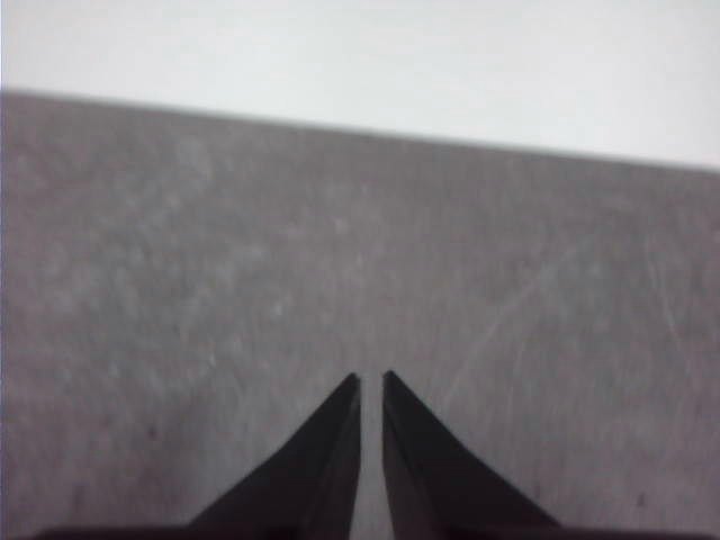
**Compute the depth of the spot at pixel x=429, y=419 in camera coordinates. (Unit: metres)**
About 0.097m.

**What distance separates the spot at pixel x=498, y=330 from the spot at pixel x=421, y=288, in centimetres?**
6.8cm or so.

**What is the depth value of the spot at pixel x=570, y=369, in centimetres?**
33.6cm from the camera.

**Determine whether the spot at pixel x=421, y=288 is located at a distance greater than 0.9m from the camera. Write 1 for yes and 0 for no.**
0

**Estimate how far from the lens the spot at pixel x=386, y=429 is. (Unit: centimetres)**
Estimated at 10.8cm.

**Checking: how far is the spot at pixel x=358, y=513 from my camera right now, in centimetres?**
Estimated at 23.6cm.

